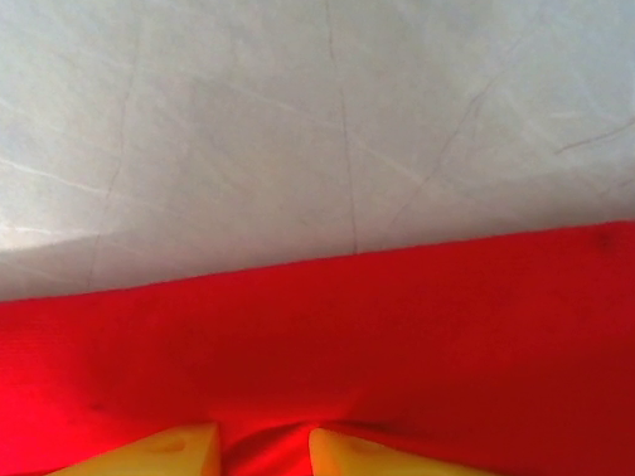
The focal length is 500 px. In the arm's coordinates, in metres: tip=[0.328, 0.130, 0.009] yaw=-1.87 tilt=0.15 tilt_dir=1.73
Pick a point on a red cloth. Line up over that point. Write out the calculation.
Red cloth: pixel (510, 355)
Where the gripper would land: (270, 443)
Error right in the picture ≈ 0.035 m
Error up in the picture ≈ 0.029 m
Picture right, in the arm's axes = (cos(yaw), sin(yaw)) = (cos(-1.87), sin(-1.87)) = (-0.295, -0.956)
Picture up, in the arm's axes = (-sin(yaw), cos(yaw)) = (0.956, -0.295)
Move = error right · picture right + error up · picture up = 0.035 · (-0.295, -0.956) + 0.029 · (0.956, -0.295) = (0.017, -0.042) m
New position = tip + move = (0.328, 0.130) + (0.017, -0.042) = (0.345, 0.088) m
Length of the move = √(0.017² + (-0.042)²) = 0.045 m
Lined up already (within 0.02 m)? 0.045 ≥ 0.02, so no
